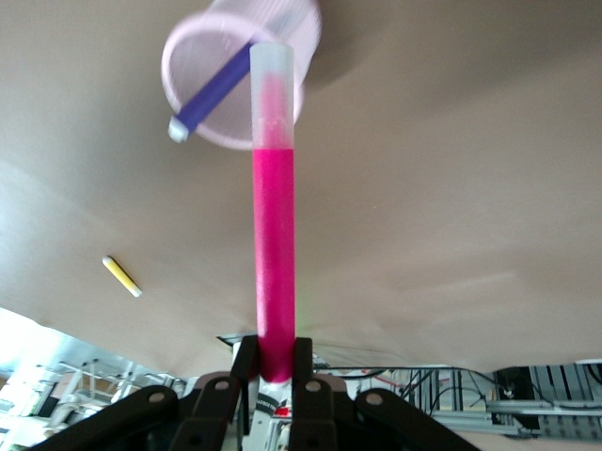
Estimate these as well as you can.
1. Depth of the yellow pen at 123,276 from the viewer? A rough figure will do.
Approx. 68 cm
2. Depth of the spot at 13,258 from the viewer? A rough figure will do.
Approx. 74 cm
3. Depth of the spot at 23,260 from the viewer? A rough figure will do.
Approx. 74 cm
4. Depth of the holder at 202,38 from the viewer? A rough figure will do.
Approx. 21 cm
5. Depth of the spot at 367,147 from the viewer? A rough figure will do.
Approx. 36 cm
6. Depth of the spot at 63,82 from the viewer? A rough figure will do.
Approx. 36 cm
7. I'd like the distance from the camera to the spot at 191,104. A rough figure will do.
Approx. 22 cm
